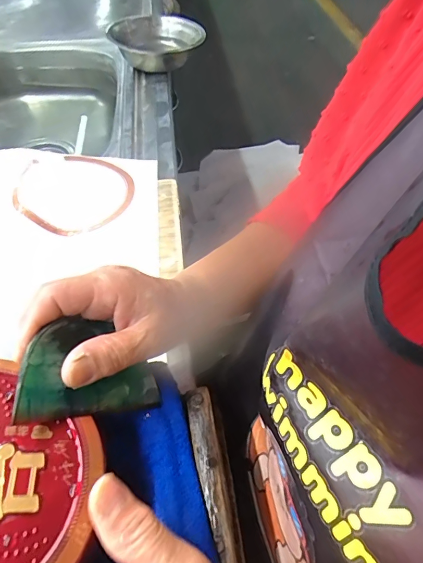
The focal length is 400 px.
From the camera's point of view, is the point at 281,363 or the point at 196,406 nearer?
the point at 281,363

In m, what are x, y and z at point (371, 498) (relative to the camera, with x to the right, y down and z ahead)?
(0.073, 0.099, 0.183)

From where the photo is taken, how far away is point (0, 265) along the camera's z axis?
0.692m

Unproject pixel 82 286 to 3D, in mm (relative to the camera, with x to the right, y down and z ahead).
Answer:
(-75, 3, 233)

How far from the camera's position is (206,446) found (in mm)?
264

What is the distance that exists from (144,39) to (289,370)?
0.748 m

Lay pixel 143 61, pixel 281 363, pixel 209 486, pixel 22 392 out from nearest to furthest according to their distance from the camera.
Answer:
pixel 22 392, pixel 281 363, pixel 209 486, pixel 143 61

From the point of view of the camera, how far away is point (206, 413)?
0.277 meters

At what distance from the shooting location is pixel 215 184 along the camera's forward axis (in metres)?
1.201

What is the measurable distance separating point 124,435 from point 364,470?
142mm

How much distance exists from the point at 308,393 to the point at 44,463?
0.138 meters

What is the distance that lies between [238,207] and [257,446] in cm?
97.7

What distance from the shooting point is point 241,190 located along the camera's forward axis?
48.87 inches

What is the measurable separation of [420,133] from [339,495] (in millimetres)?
186

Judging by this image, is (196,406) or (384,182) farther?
(196,406)

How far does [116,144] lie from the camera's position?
0.557 metres

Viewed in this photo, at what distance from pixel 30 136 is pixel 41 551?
2.587 ft

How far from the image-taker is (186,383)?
34.5 cm

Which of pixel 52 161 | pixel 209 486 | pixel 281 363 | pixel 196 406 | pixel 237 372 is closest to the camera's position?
pixel 281 363

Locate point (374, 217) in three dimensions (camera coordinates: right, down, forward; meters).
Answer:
(0.090, -0.035, 0.220)

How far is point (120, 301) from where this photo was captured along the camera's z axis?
0.239 meters

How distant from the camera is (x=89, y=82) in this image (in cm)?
82.0

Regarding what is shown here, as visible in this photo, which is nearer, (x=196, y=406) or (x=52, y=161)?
(x=196, y=406)
